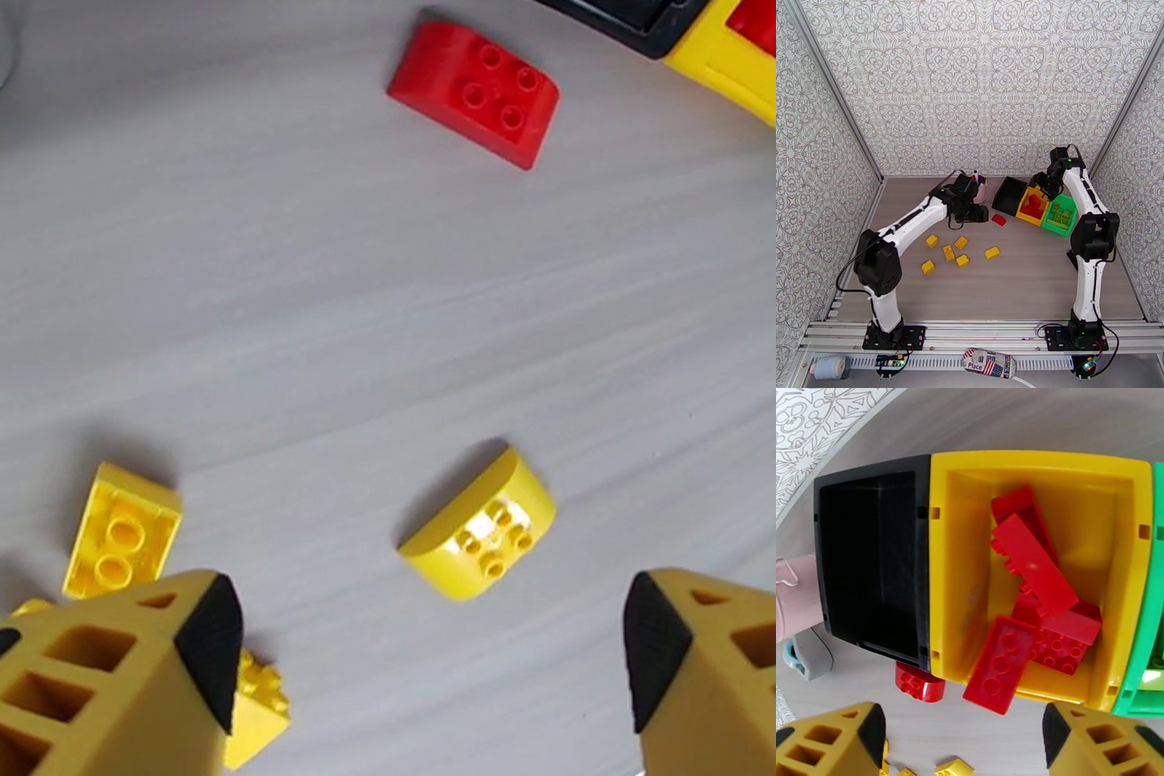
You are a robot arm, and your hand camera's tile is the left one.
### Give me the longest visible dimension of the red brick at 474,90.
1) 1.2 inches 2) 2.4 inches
2

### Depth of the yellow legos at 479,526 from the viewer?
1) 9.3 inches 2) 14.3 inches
1

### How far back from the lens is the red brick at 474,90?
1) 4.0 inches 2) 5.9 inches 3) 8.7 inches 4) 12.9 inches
3

